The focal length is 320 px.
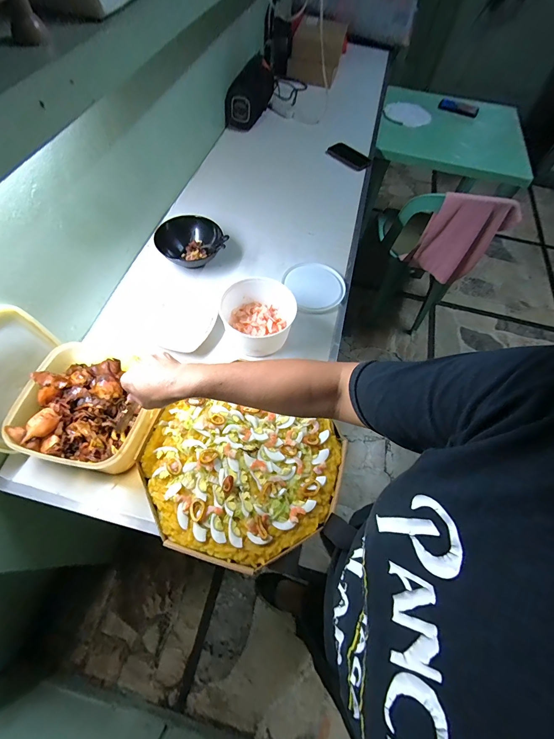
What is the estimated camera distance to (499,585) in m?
0.194

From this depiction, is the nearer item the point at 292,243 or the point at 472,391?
the point at 472,391

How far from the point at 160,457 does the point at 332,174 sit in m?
1.104

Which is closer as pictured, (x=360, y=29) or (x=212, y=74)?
(x=212, y=74)

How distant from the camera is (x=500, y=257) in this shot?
187.8cm

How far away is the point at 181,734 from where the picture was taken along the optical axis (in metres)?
0.861

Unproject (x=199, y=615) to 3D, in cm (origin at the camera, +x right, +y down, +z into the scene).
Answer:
(-26.0, 81.8, 106.2)

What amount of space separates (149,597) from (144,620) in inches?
2.41

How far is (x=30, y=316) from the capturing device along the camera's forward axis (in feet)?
1.815

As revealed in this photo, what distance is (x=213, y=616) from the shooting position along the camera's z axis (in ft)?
3.506

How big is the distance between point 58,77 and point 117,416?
48.9 centimetres

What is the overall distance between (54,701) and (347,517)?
38.78 inches

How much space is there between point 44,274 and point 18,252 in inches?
2.58

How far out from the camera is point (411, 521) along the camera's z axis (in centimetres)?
25.2

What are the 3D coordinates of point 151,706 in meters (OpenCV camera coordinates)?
(-0.360, 0.971, 0.918)

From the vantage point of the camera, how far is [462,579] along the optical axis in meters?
0.211

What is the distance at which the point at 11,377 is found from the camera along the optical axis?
547 mm

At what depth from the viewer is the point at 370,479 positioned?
1293 millimetres

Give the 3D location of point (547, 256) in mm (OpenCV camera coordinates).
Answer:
(1655, -690, 1950)

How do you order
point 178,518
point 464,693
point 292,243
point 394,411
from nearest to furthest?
point 464,693
point 394,411
point 178,518
point 292,243

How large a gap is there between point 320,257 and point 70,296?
60.9 cm

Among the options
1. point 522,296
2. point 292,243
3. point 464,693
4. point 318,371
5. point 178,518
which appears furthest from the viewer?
point 522,296
